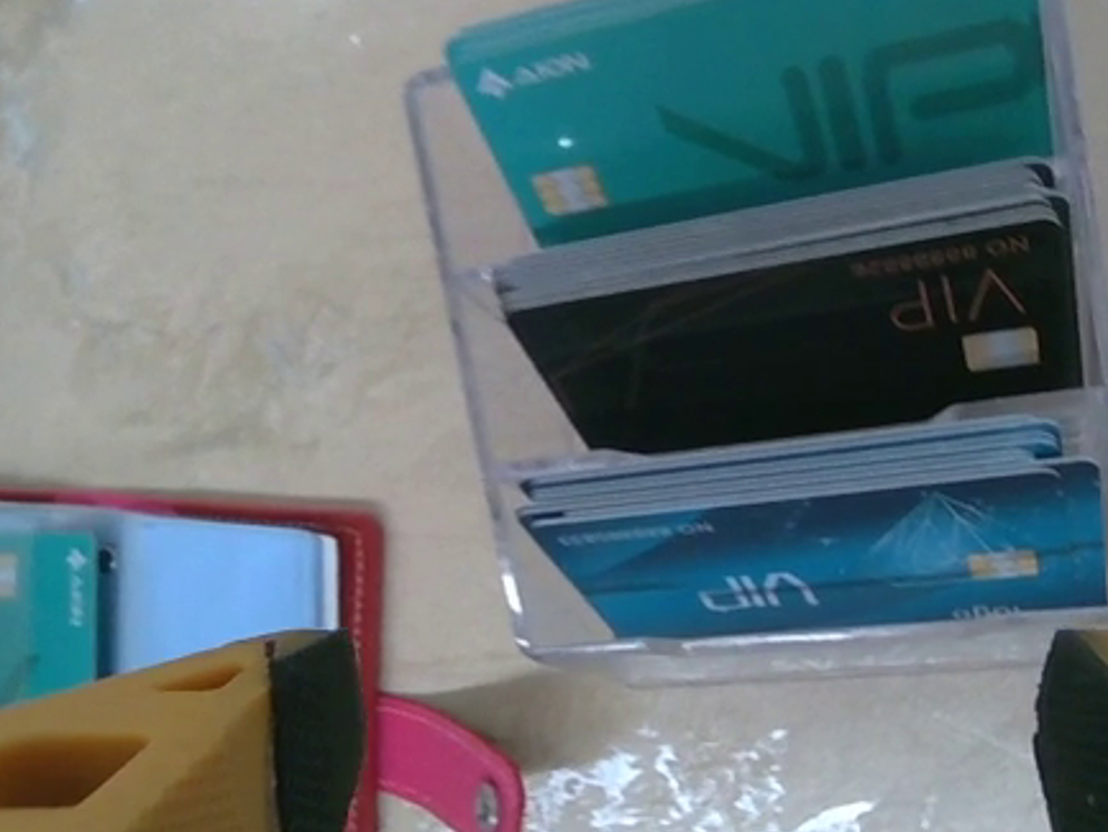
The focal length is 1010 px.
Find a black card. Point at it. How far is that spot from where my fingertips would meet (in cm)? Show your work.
Where the fingertips would meet: at (697, 677), depth ≈ 9.4 cm
Black card: at (919, 326), depth ≈ 15.4 cm
Ahead = object depth − fingertip depth = 15.4 − 9.4 = 6.0 cm
Right of the fingertips ≈ 3.4 cm
Down from the fingertips ≈ -3.2 cm
Straight-line distance = √(ahead² + right² + down²) = √(6.0² + 3.4² + (-3.2)²) = 7.6 cm
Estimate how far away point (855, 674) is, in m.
0.202
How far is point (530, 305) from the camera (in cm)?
15.9
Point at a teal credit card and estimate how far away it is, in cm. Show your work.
Pixel: (868, 52)
Edge pixels: (477, 121), (1039, 21)
Apparent size = √((1039 − 477)² + (121 − 21)²) = 571 px
Actual size ≈ 8.6 cm
Distance from the camera = focal length × actual size / apparent size = 1010 × 8.6 / 571 = 15.2 cm
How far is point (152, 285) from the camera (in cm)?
26.1
